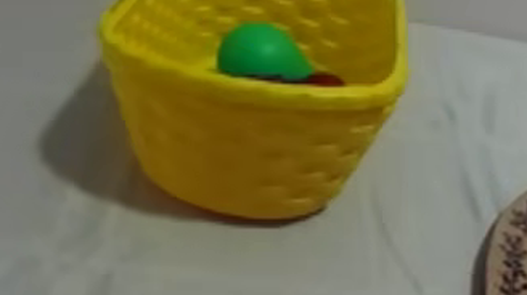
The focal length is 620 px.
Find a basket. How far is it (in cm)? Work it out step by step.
Pixel: (257, 129)
Edges: (98, 24), (383, 124)
Apparent size = √((383 - 98)² + (124 - 24)²) = 302 px
Physical size ≈ 17.3 cm
Distance from the camera = focal length × physical size / apparent size = 620 × 17.3 / 302 = 35.5 cm
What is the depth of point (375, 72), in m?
0.42
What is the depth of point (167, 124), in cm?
34.7
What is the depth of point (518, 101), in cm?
53.0
